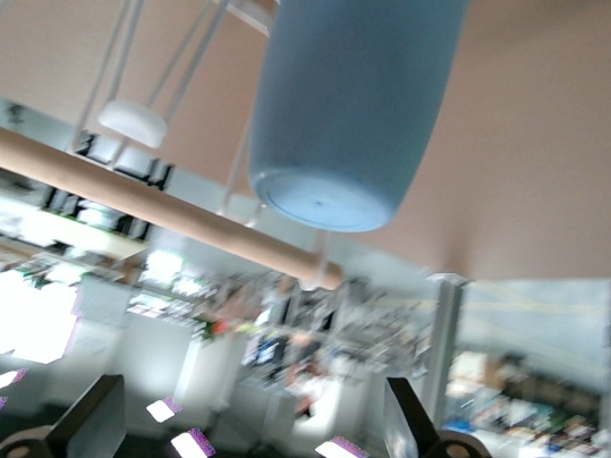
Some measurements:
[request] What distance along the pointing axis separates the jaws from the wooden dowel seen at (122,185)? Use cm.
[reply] 1.4 cm
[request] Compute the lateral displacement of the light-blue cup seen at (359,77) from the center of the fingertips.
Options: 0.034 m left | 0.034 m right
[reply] 0.034 m right
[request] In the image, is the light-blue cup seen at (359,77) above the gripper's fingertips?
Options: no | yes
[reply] yes
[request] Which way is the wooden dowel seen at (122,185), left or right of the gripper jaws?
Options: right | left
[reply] left
